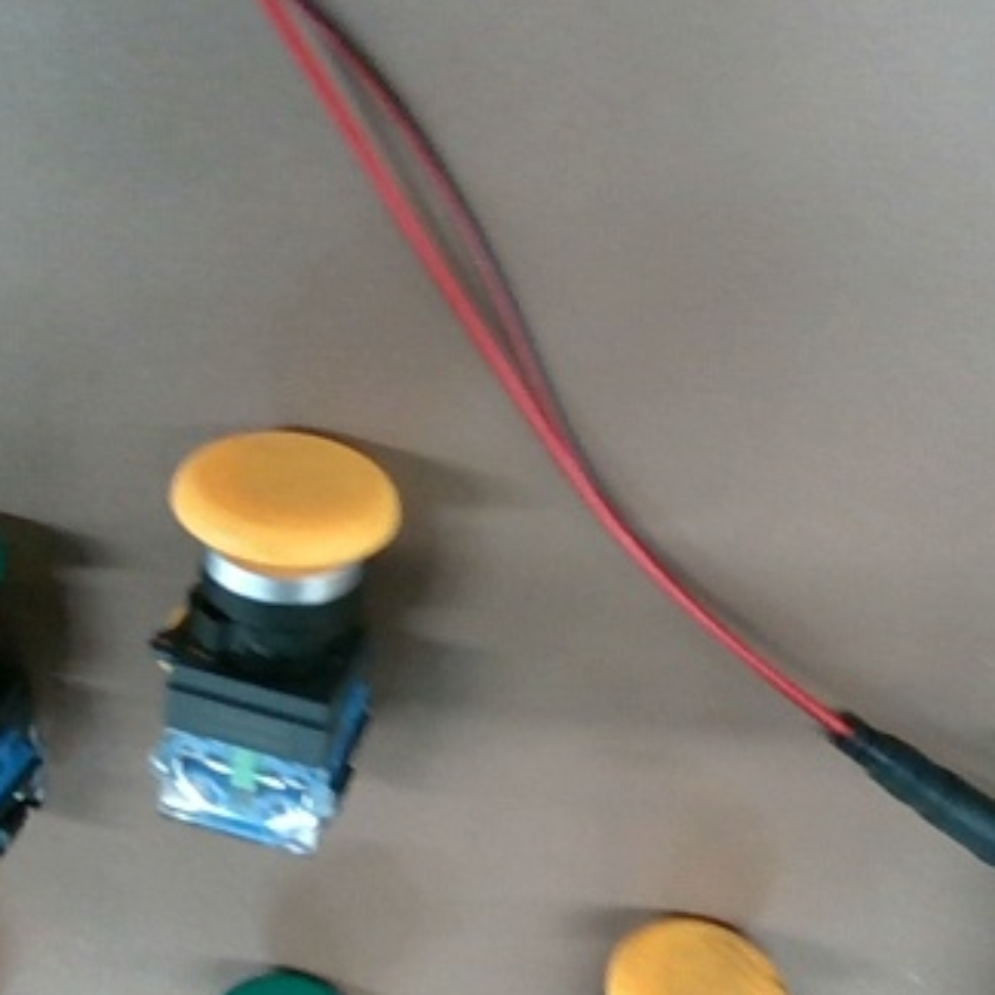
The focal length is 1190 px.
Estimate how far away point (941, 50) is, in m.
0.175
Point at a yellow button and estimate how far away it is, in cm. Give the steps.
Position in the image: (277, 502)
Edges: (173, 503), (397, 503)
Size in pixels = 397 - 173 = 224 px
Physical size ≈ 3.9 cm
Distance = focal length · physical size / size in pixels = 1190 · 3.9 / 224 = 20.7 cm
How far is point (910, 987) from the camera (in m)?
0.263
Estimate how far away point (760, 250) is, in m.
0.194
